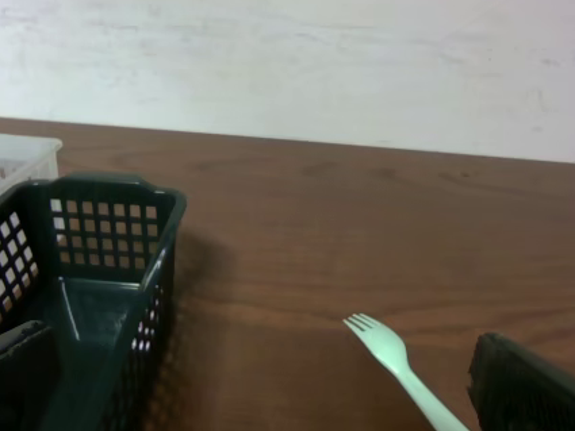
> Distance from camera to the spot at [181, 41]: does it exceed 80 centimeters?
no
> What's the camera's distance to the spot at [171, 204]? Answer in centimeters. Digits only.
30.8
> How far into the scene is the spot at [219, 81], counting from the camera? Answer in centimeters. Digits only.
55.4
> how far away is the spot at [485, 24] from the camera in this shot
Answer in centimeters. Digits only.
50.6
